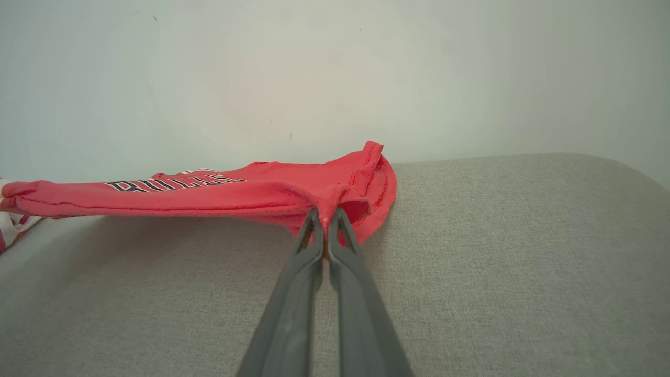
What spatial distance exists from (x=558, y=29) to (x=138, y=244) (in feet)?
2.095

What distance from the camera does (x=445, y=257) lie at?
0.214 meters

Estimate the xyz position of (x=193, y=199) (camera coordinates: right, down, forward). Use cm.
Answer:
(-10.4, -0.7, 18.8)

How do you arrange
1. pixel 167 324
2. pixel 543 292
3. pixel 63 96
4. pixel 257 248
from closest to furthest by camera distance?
pixel 543 292 → pixel 167 324 → pixel 257 248 → pixel 63 96

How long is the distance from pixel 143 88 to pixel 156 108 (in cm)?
4.3

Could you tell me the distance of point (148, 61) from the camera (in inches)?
19.03

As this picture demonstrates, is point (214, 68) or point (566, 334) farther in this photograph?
point (214, 68)

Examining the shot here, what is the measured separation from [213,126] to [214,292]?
431mm

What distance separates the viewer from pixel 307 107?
487 millimetres

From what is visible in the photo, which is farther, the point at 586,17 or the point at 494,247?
the point at 586,17

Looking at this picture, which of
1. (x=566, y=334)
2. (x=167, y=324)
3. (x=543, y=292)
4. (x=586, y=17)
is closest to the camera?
(x=566, y=334)

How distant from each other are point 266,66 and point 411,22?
0.252 meters

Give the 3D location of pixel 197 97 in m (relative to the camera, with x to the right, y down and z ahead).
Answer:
(-0.276, -0.222, 0.510)

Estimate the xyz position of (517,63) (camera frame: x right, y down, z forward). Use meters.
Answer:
(0.286, -0.227, 0.392)

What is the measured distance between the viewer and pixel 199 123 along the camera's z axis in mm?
542

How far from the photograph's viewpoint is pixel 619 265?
18.6 cm

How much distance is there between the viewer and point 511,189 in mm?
278

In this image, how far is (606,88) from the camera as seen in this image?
38.7 centimetres

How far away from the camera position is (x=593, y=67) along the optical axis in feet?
1.234

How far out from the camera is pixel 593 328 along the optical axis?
0.509ft

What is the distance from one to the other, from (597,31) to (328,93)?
0.417 metres

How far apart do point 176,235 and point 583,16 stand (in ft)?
2.050

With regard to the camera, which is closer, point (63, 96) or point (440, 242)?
point (440, 242)
